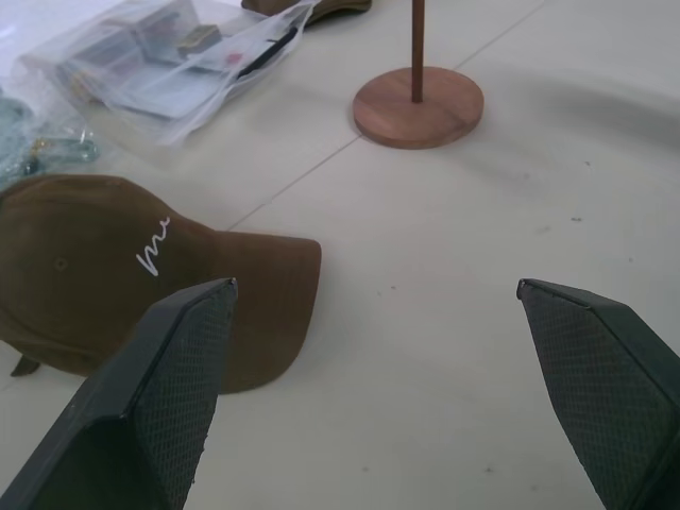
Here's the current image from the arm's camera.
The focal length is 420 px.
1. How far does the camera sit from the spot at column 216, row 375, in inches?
3.5 inches.
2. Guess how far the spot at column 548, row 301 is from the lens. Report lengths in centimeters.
9.1 centimeters.
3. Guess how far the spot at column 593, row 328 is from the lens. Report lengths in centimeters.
7.5 centimeters.
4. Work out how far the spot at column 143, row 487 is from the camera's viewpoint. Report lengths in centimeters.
6.1 centimeters.
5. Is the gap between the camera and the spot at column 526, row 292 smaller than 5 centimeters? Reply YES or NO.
NO.
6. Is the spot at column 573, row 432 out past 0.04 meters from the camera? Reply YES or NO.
YES.
